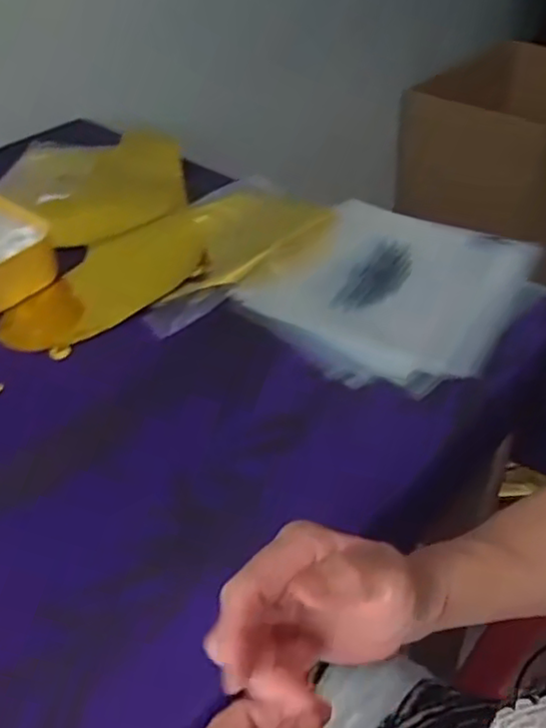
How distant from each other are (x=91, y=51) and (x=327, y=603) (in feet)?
2.040

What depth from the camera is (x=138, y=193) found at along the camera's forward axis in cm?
86.0

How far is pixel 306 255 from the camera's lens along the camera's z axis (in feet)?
2.290

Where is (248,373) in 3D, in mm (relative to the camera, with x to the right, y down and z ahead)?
(-21, 9, 584)

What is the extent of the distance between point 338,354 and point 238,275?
0.144 meters

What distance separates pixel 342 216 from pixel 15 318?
1.190ft

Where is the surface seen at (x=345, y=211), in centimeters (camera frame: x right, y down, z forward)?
(8.0, -16.7, 73.1)

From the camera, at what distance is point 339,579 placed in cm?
27.7

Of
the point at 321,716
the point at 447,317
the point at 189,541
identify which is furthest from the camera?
the point at 447,317

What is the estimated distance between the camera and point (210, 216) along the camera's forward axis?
2.490 ft

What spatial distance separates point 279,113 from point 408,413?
1.166 meters

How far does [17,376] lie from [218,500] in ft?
0.738

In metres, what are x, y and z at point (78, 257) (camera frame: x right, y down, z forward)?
(-0.218, -0.118, 0.738)

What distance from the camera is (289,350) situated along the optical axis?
1.957ft

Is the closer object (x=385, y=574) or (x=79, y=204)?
(x=385, y=574)

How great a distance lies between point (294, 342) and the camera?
0.602 m

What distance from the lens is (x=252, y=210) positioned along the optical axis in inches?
29.66

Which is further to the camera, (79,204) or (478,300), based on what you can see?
(79,204)

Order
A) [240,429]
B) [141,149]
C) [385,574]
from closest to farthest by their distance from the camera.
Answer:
[385,574] → [240,429] → [141,149]

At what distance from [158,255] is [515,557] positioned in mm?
514

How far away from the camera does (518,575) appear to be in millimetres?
365

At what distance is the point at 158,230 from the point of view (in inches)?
29.66
